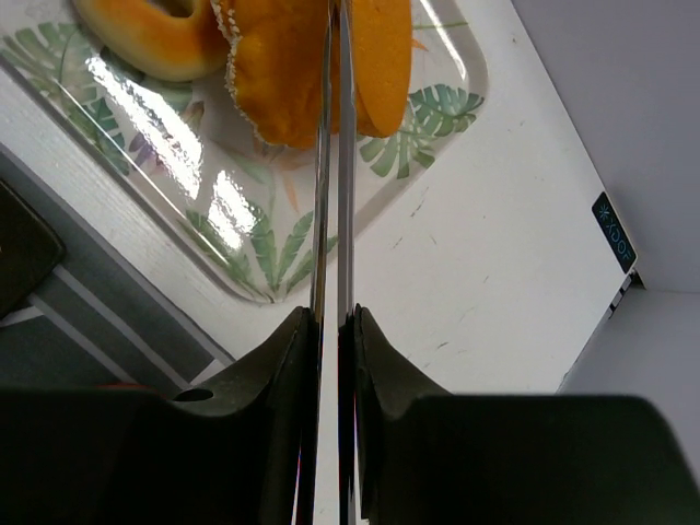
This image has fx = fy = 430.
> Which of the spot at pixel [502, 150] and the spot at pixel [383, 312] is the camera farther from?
the spot at pixel [502, 150]
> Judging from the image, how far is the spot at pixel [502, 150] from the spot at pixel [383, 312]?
approximately 0.205 metres
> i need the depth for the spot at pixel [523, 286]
approximately 0.446 metres
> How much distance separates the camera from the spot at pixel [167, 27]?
approximately 0.239 metres
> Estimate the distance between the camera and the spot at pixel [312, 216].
approximately 0.327 metres
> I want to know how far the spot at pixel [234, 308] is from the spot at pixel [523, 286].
approximately 0.298 metres
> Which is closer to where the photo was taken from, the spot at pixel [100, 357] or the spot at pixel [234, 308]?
the spot at pixel [100, 357]
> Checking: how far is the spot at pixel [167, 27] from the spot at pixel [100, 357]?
approximately 0.199 metres
